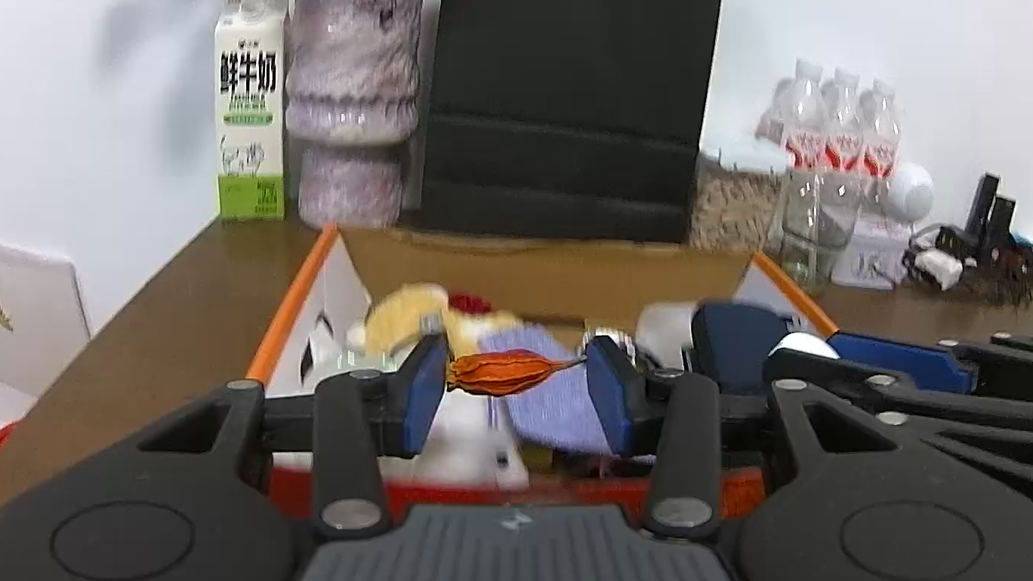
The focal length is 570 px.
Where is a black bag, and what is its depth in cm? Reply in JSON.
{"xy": [575, 41], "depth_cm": 49.6}
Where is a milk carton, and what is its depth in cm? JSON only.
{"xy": [248, 44], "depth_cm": 49.6}
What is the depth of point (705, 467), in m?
0.069
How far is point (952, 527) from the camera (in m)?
0.044
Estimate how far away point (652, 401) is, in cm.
10.2
